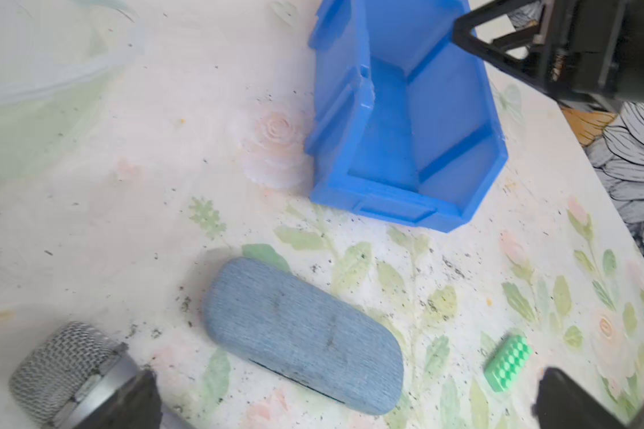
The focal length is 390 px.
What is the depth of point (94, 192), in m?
0.28
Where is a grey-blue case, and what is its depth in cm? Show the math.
Location: (275, 320)
Edges: (209, 290), (402, 379)
Size in pixels = √((402 − 209)² + (379 − 290)²) = 213 px
Real size ≈ 15.5 cm
Distance from the camera = focal length × real size ÷ size in pixels = 390 × 15.5 ÷ 213 = 28.4 cm
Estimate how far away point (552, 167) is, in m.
0.60
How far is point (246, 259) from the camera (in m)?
0.28
